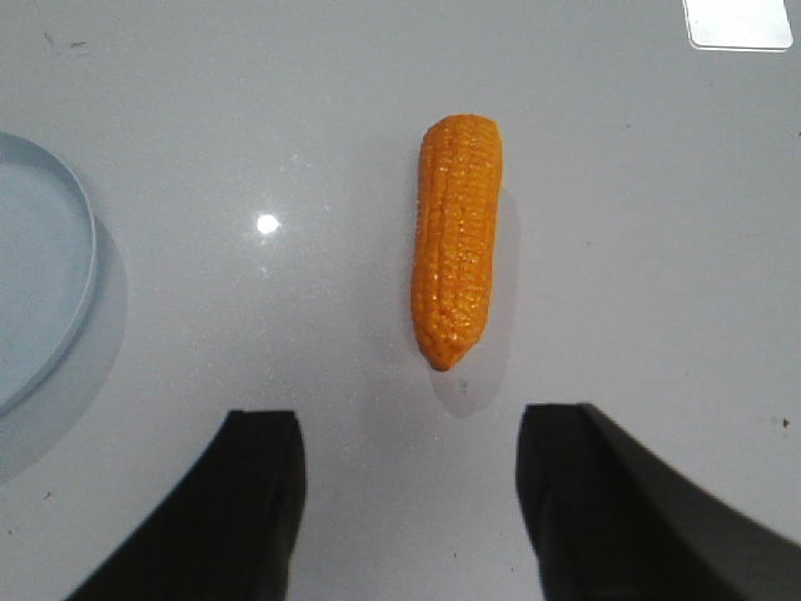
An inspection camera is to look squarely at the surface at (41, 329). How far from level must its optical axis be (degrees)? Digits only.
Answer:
90
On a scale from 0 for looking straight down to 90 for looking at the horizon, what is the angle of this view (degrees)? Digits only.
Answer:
23
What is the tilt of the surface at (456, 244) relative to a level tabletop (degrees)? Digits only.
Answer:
5
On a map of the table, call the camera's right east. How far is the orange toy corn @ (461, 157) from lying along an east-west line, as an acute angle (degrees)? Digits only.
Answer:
86
